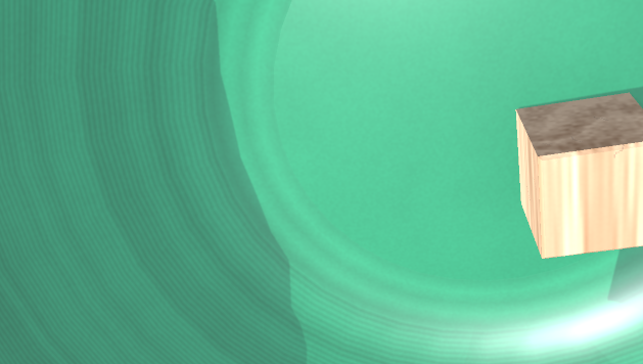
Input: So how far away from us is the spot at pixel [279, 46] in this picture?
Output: 5.2 in
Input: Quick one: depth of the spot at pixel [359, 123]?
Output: 5.4 in
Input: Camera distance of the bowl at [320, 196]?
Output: 5.8 in
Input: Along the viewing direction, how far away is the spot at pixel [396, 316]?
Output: 6.2 in
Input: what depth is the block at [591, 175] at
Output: 4.7 in
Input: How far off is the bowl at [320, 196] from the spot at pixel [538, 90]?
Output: 1.8 in
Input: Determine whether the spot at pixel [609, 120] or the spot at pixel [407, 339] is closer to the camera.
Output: the spot at pixel [609, 120]
